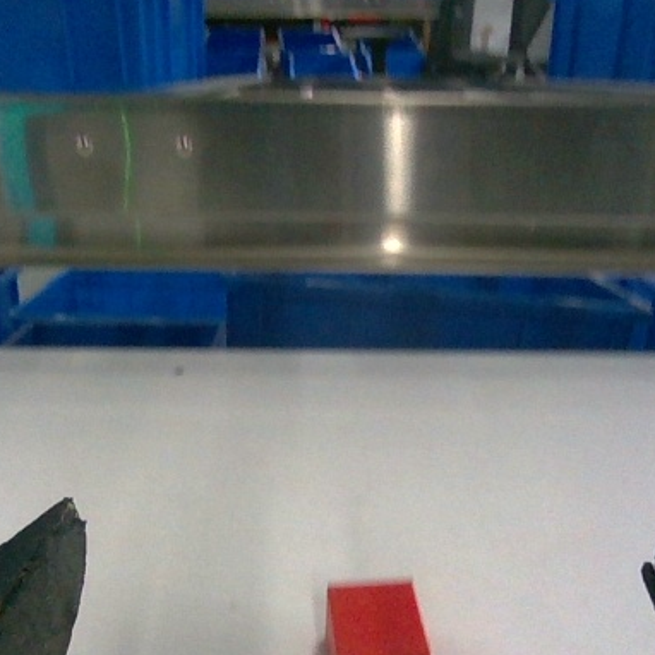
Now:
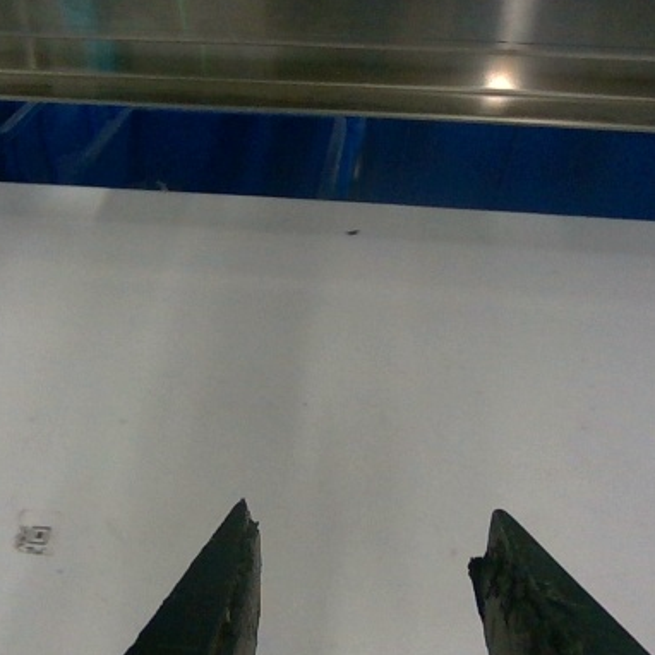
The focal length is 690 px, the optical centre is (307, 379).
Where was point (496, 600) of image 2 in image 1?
on the gripper
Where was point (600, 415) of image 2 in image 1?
[374, 493]
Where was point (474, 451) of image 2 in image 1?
[261, 526]
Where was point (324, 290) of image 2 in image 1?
[148, 413]
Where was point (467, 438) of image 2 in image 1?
[256, 516]
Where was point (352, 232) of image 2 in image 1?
[178, 370]
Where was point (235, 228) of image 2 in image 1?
[77, 371]
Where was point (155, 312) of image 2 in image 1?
out of view
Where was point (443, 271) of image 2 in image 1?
[252, 395]
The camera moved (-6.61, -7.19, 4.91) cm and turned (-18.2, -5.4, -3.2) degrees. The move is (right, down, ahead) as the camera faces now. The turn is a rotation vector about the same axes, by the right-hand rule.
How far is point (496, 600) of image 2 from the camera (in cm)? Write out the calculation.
Same point in image 1: it moves with the camera, so can't triangulate
Depth ≈ 9.0 cm
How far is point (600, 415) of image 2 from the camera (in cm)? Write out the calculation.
Same point in image 1: (374, 493)
Lens distortion: small
Corrected for the turn = (374, 493) rotated by (18.2, 5.4, 3.2) degrees = (440, 277)
Shift in x = 440 - 600 = -160 px
Pixels from centre = 440 - 307 = 133 px
Depth = (focal length · move right - pixels from centre · move ahead) / shift = (690 · (-6.61) - 133 · 4.91) / (-160) = (-4560.9 - 653.03) / (-160) = -5213.93 / (-160) = 32.6 cm
